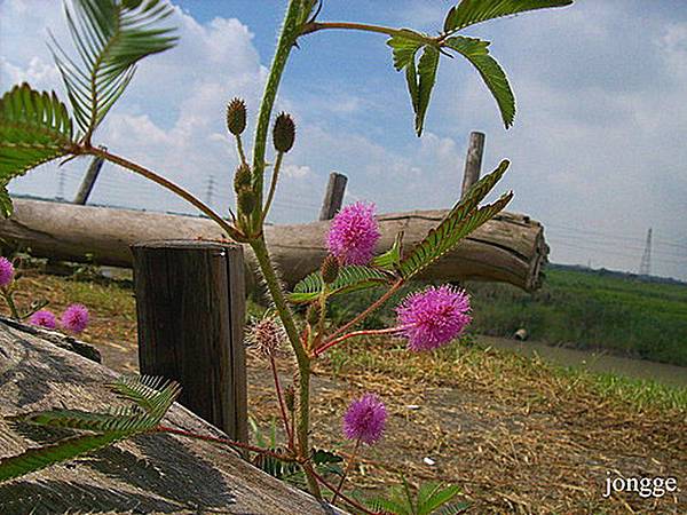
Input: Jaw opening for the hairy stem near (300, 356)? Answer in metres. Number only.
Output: 0.004
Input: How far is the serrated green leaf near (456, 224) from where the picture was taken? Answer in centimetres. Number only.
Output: 30.8
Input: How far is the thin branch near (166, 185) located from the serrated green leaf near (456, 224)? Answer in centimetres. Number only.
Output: 8.0
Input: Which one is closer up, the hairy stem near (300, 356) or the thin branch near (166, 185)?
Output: thin branch
